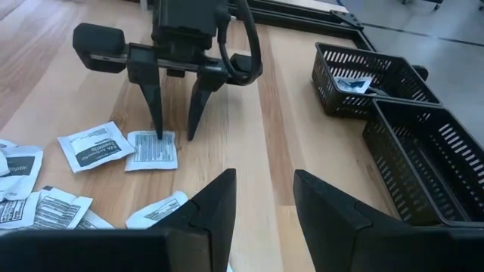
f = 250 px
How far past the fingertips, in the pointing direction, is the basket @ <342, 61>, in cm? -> 30.1 cm
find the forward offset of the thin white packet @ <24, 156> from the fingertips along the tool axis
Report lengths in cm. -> 9.8 cm
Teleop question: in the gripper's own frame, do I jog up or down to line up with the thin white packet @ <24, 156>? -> down
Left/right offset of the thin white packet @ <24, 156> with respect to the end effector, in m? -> left 0.203 m
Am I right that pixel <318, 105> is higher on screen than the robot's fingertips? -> yes
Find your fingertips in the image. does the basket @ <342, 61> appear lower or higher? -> higher
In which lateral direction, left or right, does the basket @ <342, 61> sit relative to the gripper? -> right
